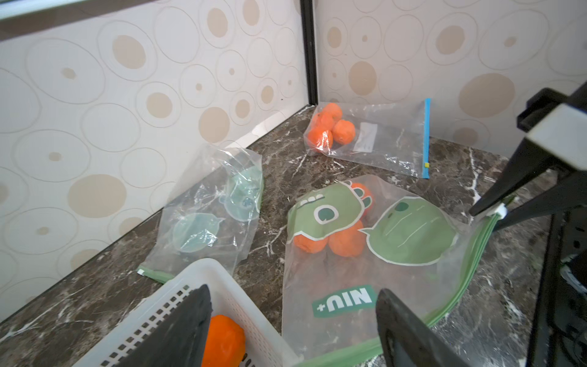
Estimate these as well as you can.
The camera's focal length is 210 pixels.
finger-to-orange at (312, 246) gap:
26.9 centimetres
